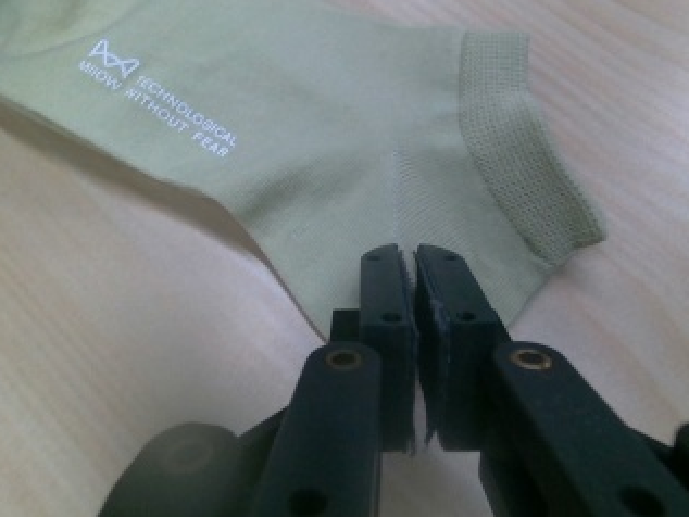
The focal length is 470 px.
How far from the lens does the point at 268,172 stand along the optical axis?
0.112m

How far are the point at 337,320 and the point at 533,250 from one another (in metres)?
0.055

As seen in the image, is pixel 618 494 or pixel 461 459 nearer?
pixel 618 494

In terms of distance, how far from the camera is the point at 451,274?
0.083m

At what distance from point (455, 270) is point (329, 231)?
3.5 centimetres

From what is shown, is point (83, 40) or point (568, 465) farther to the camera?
point (83, 40)

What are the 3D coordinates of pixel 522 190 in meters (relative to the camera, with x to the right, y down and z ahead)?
(0.043, -0.016, 0.111)

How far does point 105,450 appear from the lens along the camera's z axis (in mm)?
104

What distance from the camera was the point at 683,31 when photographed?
0.155m

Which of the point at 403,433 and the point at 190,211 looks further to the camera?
the point at 190,211

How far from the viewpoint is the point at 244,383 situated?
0.109 meters

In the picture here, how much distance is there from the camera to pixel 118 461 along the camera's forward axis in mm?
103

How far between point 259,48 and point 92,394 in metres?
0.100

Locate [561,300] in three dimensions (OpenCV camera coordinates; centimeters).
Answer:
(5.6, 1.1, 11.8)

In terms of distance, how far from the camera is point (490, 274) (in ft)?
0.344

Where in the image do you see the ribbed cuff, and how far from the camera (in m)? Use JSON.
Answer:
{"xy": [520, 140], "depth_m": 0.114}

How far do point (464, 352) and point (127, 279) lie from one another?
8.6cm

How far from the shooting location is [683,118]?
14.1cm
